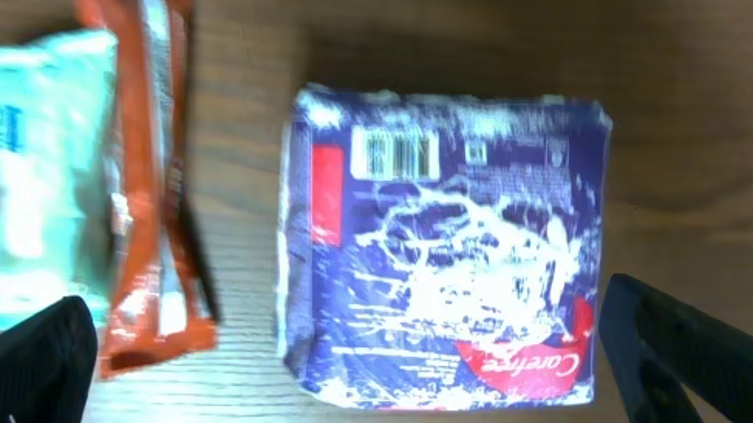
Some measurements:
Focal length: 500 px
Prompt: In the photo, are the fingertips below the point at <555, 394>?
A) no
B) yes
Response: A

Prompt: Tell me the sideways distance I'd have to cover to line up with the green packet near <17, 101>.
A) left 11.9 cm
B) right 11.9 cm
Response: A

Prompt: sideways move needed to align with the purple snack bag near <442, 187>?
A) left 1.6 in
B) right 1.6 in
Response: B

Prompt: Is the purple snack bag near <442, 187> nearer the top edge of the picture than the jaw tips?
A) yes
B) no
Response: A

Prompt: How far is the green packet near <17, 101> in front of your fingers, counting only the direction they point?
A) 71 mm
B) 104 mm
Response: B

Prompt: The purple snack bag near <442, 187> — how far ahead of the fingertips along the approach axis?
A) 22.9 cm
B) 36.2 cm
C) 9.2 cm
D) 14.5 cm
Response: C

